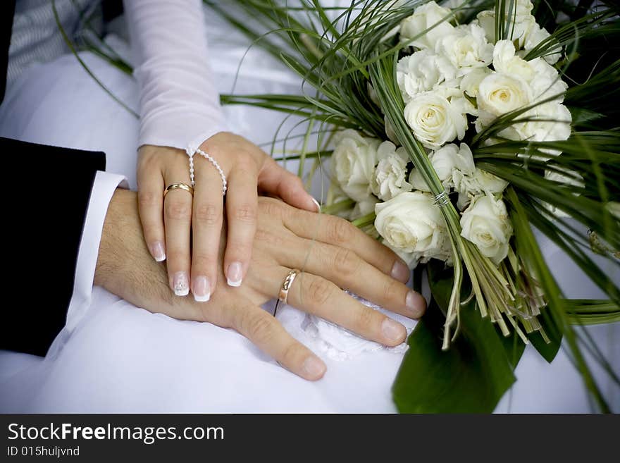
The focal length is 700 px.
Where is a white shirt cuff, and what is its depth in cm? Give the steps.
Location: (91, 244)
Edge pixels: (69, 332), (108, 173)
Size in pixels = √((108 − 69)² + (332 − 173)²) = 164 px
Real size ≈ 10.1 cm
Distance from the camera = focal length × real size ÷ size in pixels = 700 × 10.1 ÷ 164 = 43.1 cm
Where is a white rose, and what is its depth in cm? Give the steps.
Location: (413, 225)
Edge pixels: (379, 203), (448, 250)
Size in pixels = √((448 − 379)² + (250 − 203)²) = 83 px
Real size ≈ 4.8 cm
Distance from the camera = focal length × real size ÷ size in pixels = 700 × 4.8 ÷ 83 = 40.5 cm
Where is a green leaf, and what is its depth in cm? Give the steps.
Location: (456, 364)
Edge pixels: (448, 412), (451, 271)
Size in pixels = √((451 − 448)² + (412 − 271)²) = 141 px
Real size ≈ 7.8 cm
Distance from the camera = focal length × real size ÷ size in pixels = 700 × 7.8 ÷ 141 = 38.7 cm
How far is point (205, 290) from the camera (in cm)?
41.7
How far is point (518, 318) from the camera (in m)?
0.391
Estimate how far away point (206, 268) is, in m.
0.422
